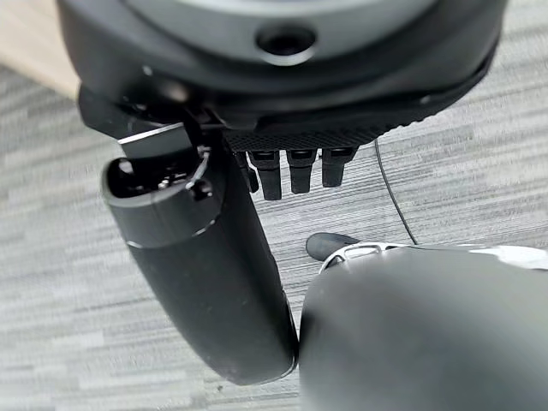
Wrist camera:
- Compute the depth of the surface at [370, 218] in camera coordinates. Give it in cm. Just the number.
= 57.3
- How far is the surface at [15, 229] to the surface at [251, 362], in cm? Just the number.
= 99.0
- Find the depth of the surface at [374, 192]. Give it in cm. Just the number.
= 57.2
